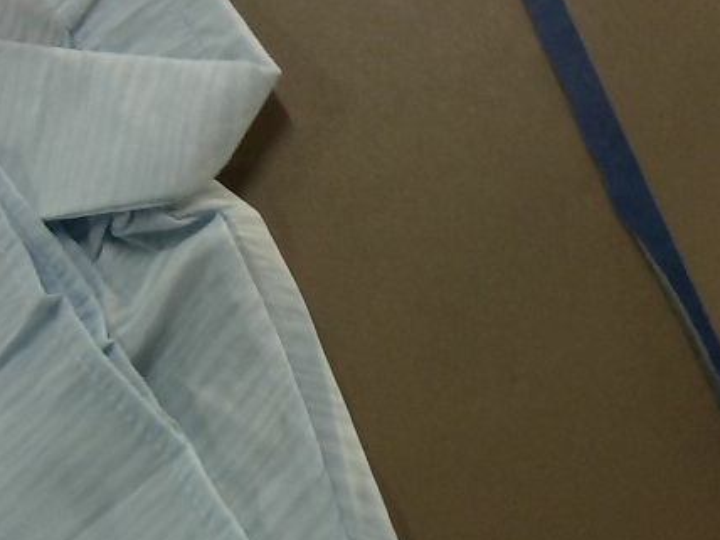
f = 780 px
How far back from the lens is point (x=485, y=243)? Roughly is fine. Maybe 20cm.
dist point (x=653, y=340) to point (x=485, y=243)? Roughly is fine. About 5cm, straight-line.
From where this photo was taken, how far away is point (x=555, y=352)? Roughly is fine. 20cm.
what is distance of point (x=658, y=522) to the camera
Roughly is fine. The camera is 19cm from point (x=658, y=522).
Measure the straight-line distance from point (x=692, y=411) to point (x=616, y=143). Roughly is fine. It comes to 7cm.
